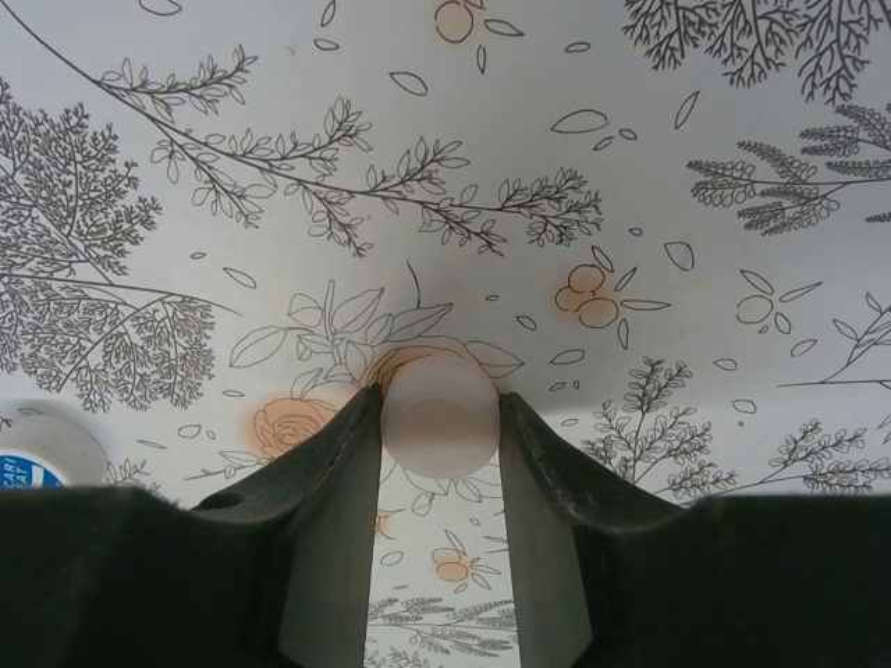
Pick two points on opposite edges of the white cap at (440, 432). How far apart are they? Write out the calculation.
Actual size ≈ 3.3 cm
Opposite edges: (440, 354), (440, 478)
Apparent size = 478 - 354 = 124 px
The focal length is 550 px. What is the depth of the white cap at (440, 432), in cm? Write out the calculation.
Depth = focal length * actual size / apparent size = 550 * 3.3 / 124 = 14.6 cm
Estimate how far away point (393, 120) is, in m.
0.116
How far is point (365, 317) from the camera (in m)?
0.140
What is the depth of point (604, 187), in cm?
11.9
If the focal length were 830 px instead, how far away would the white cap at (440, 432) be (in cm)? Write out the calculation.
Depth = focal length * actual size / apparent size = 830 * 3.3 / 124 = 22.1 cm
